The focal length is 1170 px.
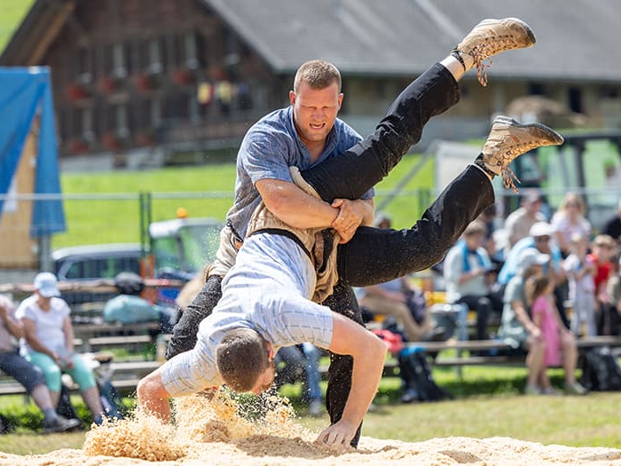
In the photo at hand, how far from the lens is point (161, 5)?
148 feet

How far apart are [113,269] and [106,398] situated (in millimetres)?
4332

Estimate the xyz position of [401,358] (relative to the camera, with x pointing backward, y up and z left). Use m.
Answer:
(-12.80, -1.36, -0.99)

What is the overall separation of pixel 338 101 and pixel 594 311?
369 inches

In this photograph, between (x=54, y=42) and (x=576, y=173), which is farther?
(x=54, y=42)

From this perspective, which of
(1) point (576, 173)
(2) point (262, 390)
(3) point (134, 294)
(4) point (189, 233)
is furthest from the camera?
(1) point (576, 173)

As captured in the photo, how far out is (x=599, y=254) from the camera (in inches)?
594

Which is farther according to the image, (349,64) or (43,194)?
(349,64)

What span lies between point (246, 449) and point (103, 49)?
42.6 meters

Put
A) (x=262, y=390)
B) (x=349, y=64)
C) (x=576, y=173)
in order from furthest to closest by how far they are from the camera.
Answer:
(x=349, y=64) > (x=576, y=173) > (x=262, y=390)

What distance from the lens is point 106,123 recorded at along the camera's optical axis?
47.8 meters

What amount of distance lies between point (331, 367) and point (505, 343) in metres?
7.32

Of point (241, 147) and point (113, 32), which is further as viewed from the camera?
point (113, 32)

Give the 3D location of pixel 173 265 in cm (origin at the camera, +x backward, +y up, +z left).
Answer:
(-1396, -39, 163)

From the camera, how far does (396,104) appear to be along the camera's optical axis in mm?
6719

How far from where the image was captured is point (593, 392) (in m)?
13.8

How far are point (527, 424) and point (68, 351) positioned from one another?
14.2 ft

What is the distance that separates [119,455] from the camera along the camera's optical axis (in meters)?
6.02

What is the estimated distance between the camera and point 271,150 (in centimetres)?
636

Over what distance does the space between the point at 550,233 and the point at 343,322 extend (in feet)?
28.6

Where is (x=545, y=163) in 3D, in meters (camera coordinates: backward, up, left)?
(-20.37, 1.20, -4.07)

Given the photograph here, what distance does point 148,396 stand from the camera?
20.4ft

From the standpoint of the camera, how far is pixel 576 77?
46.8 metres
